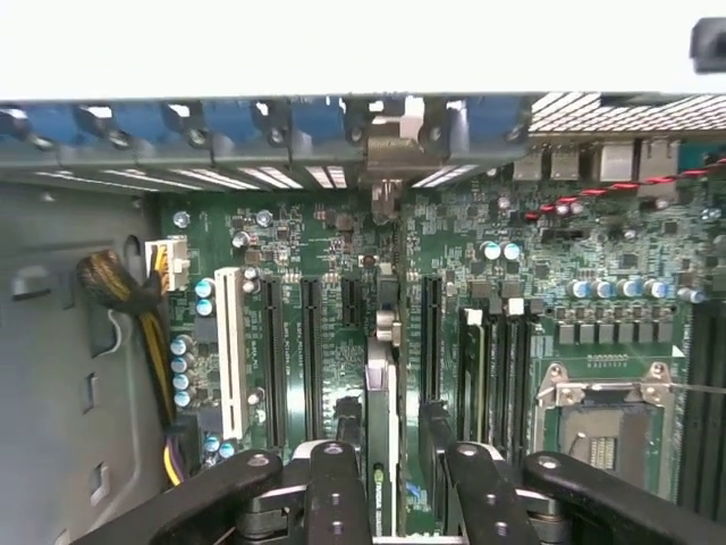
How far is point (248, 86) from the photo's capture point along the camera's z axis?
0.242ft

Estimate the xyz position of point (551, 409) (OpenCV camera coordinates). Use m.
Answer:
(0.102, 0.070, 0.238)

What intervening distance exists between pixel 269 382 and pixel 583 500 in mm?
171

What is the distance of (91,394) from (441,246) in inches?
6.64

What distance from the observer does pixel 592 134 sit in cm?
18.4

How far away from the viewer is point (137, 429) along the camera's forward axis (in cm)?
21.1

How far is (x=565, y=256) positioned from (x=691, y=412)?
0.366 feet

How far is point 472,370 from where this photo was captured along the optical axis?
21.3cm

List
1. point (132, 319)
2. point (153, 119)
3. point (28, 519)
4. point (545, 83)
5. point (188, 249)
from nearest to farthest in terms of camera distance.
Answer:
1. point (545, 83)
2. point (153, 119)
3. point (28, 519)
4. point (132, 319)
5. point (188, 249)

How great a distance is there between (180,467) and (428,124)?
18.8 centimetres

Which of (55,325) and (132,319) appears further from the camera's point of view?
(132,319)

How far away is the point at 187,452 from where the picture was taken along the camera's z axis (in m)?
0.222

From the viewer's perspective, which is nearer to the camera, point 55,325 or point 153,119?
point 153,119

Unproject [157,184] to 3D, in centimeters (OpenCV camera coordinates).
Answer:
(-7.9, -3.6, 17.1)

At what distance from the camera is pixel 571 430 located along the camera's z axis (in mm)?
239

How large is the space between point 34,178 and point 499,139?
0.441ft

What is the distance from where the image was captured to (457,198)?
0.737 feet

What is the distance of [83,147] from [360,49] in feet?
0.269

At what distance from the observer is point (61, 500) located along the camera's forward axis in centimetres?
15.7

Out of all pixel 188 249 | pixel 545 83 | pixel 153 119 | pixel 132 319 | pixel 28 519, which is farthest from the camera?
pixel 188 249

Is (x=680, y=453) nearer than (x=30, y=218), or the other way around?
(x=30, y=218)

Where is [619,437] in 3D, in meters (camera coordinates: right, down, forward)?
(0.140, 0.086, 0.239)

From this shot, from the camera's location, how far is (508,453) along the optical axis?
0.785 feet
